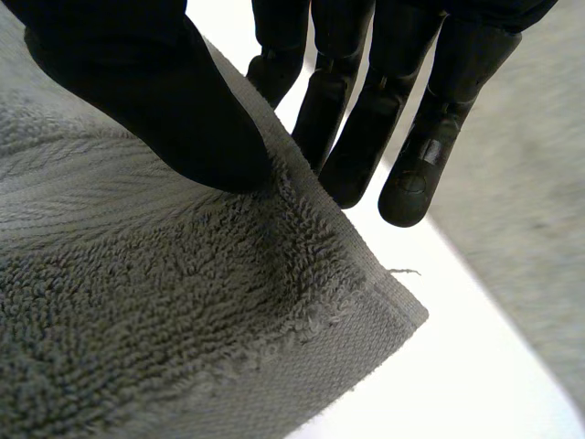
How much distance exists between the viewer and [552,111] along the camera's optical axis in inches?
17.40

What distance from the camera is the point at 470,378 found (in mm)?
381

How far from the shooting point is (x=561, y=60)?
1.409 feet

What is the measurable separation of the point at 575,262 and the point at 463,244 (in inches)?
5.15

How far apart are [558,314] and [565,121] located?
0.25m

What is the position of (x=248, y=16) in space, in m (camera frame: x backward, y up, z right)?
(-0.533, 0.298, -0.061)

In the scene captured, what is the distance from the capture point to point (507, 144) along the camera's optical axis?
0.47m

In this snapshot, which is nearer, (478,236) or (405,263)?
(405,263)

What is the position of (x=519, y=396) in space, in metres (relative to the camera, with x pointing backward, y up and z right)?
(-0.417, -0.211, 0.270)

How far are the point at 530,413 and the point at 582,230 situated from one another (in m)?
0.23

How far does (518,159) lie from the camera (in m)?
0.47

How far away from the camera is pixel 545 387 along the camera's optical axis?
1.513 feet

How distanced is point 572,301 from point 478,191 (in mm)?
182

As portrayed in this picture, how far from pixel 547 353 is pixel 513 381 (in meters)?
0.10

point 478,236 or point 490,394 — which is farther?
point 478,236

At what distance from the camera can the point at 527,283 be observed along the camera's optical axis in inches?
19.11

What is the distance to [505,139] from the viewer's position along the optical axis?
1.556ft

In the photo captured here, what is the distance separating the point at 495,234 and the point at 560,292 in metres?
0.10

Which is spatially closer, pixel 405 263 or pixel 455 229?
pixel 405 263

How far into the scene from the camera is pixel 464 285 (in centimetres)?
47.4

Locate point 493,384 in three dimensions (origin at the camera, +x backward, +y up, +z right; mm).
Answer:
(-400, -188, 228)
